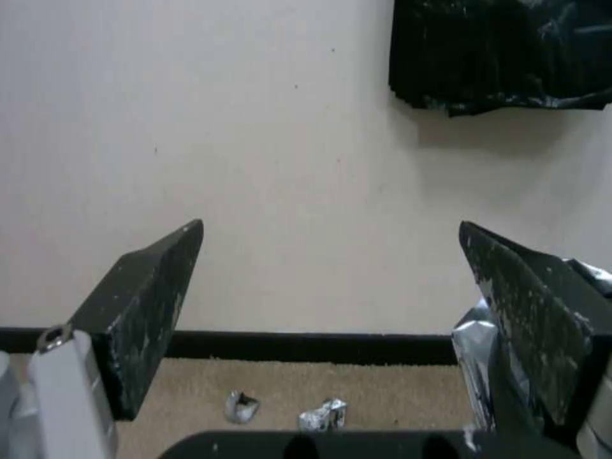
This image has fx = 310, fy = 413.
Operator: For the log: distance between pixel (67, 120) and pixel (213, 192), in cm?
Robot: 29.0
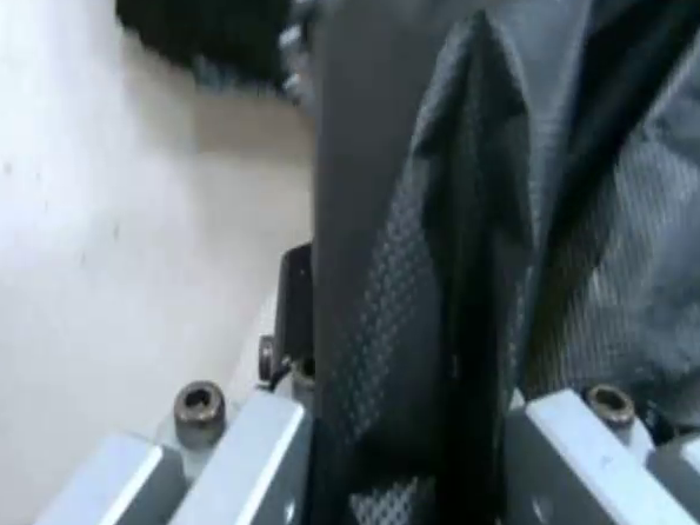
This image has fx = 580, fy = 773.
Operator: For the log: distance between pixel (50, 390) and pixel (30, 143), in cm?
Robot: 17.3
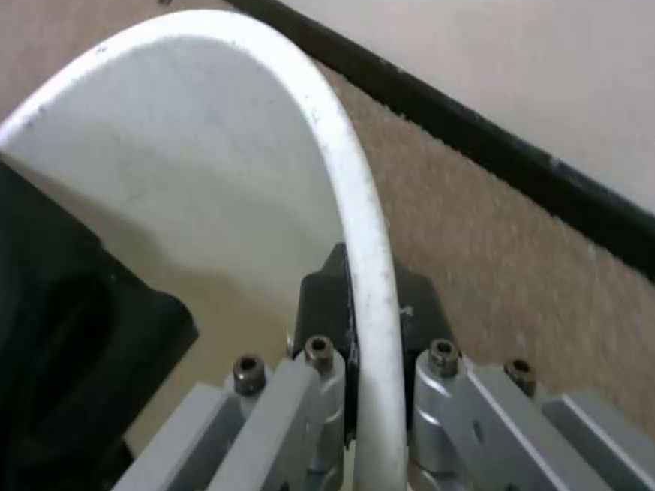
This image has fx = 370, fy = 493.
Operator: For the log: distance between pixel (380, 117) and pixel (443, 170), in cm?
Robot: 10.6
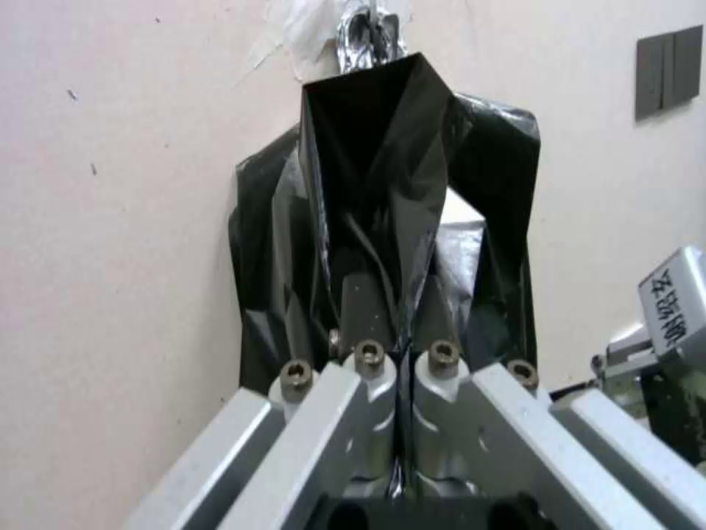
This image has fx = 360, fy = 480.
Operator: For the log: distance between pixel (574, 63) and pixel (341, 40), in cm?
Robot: 32.9
